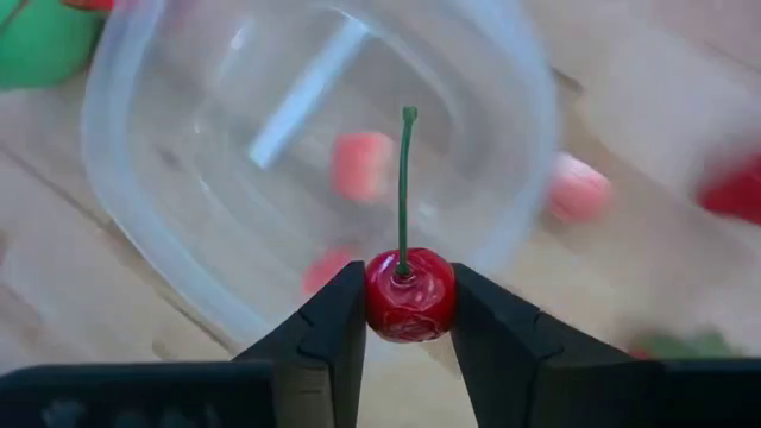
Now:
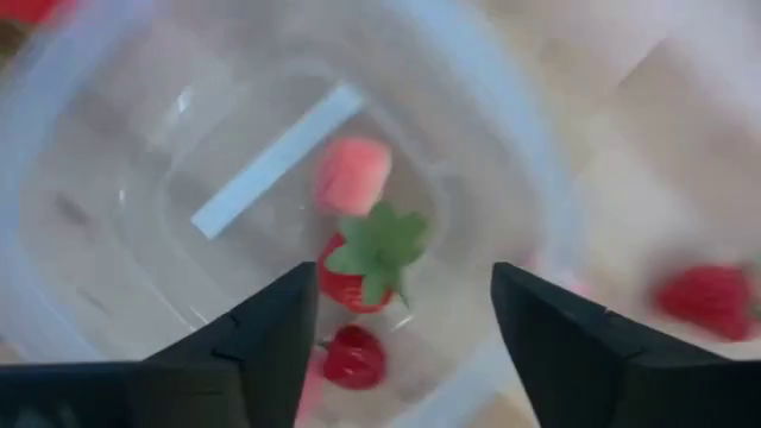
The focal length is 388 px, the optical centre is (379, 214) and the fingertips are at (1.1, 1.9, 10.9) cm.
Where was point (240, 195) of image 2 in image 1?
[281, 128]
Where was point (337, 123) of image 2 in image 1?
[351, 48]
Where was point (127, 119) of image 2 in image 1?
[191, 70]
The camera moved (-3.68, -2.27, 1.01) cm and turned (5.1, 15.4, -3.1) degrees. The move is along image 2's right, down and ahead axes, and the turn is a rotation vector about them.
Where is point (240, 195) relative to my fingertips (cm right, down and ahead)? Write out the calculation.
Same point in image 1: (281, 128)
Lens distortion: small
Corrected for the turn = (281, 128) rotated by (-5.1, -15.4, 3.1) degrees = (166, 148)
Parallax in x = 166 - 240 = -74 px
Pixels from centre = 166 - 379 = -213 px
Depth = (focal length · move right - pixels from centre · move ahead) / parallax = (388 · (-3.68) - (-213) · 1.01) / (-74) = (-1427.84 - (-215.13)) / (-74) = -1212.71 / (-74) = 16.4 cm
Right of the camera = (x - centre x) · depth / focal length = (240 - 379) · 16.4 / 388 = -5.9 cm
Down from the camera = (y - centre y) · depth / focal length = (195 - 214) · 16.4 / 388 = -0.8 cm
Offset = (right, down, depth) - fingertips = (-5.9, -0.8, 16.4) - (1.1, 1.9, 10.9) = (-7.0, -2.7, 5.5) cm
Between the fingers? no
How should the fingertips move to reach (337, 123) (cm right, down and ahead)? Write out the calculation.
Same point in image 1: (351, 48)
Lens distortion: small
Corrected for the turn = (351, 48) rotated by (-5.1, -15.4, 3.1) degrees = (253, 76)
Parallax in x = 253 - 337 = -84 px
Pixels from centre = 253 - 379 = -126 px
Depth = (focal length · move right - pixels from centre · move ahead) / parallax = (388 · (-3.68) - (-126) · 1.01) / (-84) = (-1427.84 - (-127.26)) / (-84) = -1300.58 / (-84) = 15.5 cm
Right of the camera = (x - centre x) · depth / focal length = (337 - 379) · 15.5 / 388 = -1.7 cm
Down from the camera = (y - centre y) · depth / focal length = (123 - 214) · 15.5 / 388 = -3.6 cm
Offset = (right, down, depth) - fingertips = (-1.7, -3.6, 15.5) - (1.1, 1.9, 10.9) = (-2.8, -5.5, 4.6) cm
Between the fingers? no
